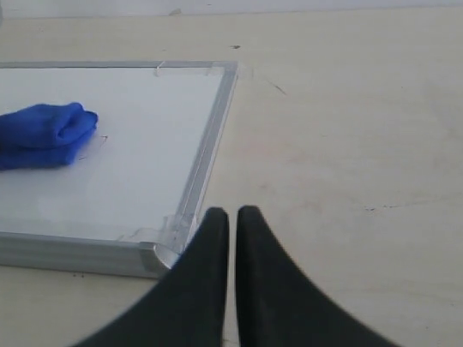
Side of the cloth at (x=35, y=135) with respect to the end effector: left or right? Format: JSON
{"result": "left"}
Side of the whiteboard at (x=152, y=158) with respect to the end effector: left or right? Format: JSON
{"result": "left"}
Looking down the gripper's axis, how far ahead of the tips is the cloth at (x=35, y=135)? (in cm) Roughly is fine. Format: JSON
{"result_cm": 25}
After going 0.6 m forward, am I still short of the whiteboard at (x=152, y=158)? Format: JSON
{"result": false}
